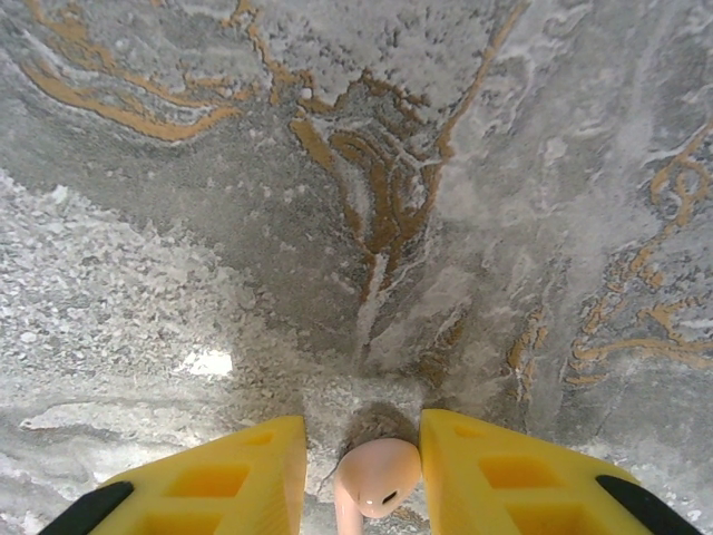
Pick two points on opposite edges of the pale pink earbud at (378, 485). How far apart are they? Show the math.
Physical size ≈ 2.0 cm
Opposite edges: (333, 489), (418, 482)
Size in pixels = √((418 − 333)² + (489 − 482)²) = 85 px
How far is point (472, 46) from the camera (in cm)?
6.7
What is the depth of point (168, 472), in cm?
6.8
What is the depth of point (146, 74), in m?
0.070
